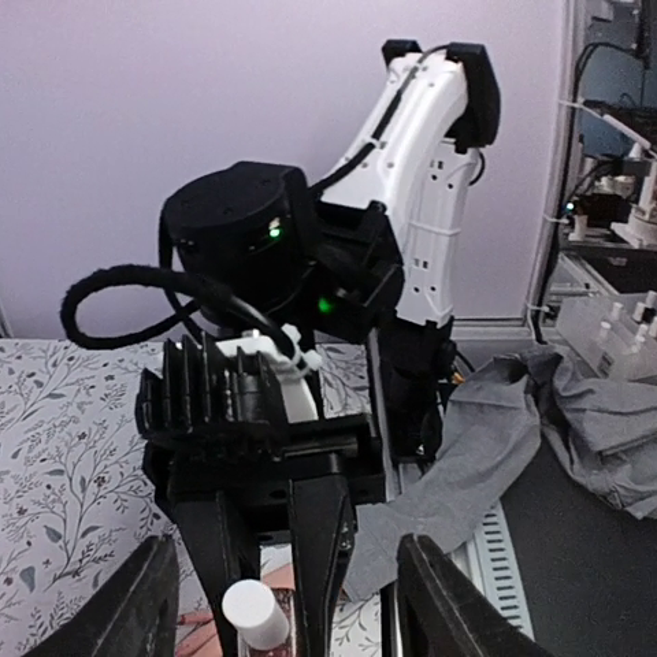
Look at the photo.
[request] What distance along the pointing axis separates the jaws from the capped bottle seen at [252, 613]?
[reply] Around 0.3 in forward.
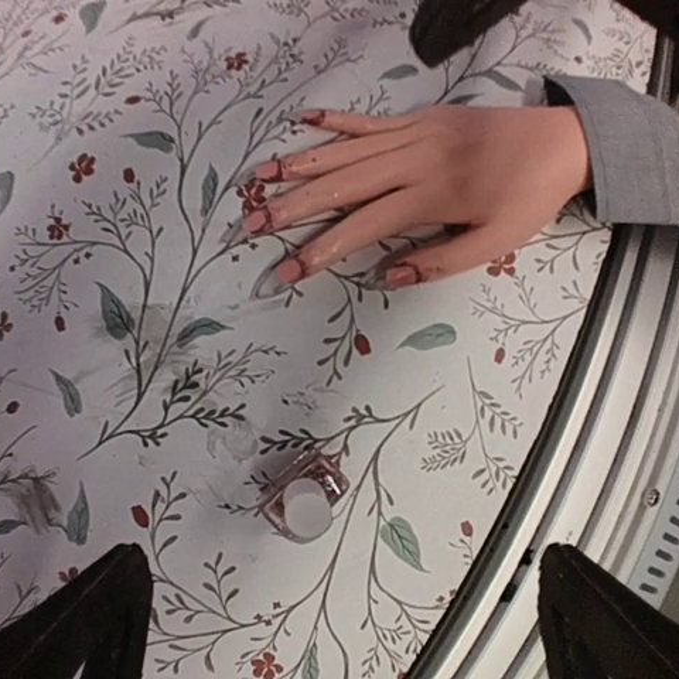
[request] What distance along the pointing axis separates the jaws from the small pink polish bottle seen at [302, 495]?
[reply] Around 2.0 in forward.
